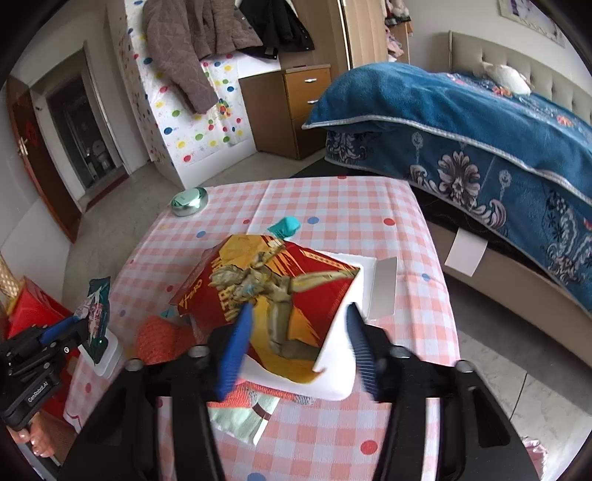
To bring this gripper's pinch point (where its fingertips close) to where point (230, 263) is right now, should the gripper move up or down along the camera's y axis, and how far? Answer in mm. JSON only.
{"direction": "up", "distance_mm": 28}

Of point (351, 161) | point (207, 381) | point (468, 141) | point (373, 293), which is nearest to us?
point (207, 381)

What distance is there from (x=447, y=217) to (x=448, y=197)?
0.060 m

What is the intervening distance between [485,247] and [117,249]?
170.4 centimetres

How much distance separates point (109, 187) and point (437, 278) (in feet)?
10.990

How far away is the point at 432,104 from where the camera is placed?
26.4 cm

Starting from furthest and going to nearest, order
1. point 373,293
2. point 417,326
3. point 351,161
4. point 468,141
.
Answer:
1. point 351,161
2. point 468,141
3. point 373,293
4. point 417,326

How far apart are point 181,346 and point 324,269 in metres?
0.147

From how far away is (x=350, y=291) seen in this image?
0.122 meters

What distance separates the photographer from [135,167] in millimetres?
2206

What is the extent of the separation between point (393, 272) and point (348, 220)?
0.094 meters

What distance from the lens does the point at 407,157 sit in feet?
1.286

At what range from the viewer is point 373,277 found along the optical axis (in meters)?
0.219

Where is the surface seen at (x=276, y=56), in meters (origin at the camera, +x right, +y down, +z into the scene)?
(-0.159, -1.398, 1.187)

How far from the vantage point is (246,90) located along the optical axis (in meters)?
1.200

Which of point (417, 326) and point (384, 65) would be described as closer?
point (417, 326)

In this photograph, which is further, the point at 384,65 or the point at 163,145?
the point at 163,145

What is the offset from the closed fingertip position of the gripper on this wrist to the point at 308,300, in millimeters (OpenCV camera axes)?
(4, -10, -9)

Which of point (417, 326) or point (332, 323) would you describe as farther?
point (417, 326)

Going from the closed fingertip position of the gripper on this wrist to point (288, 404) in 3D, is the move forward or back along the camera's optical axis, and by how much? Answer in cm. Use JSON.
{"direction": "forward", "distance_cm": 2.0}

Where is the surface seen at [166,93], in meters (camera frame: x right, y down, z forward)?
(-0.758, -0.907, 0.901)

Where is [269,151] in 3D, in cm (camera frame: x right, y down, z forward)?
(-21.0, -70.6, 149.1)

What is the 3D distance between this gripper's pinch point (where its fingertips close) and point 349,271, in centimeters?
3.9

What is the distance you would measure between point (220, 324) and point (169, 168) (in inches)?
62.85

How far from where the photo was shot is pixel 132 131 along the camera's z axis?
6.340 feet

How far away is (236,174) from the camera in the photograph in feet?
4.500

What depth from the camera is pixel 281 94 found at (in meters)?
1.059
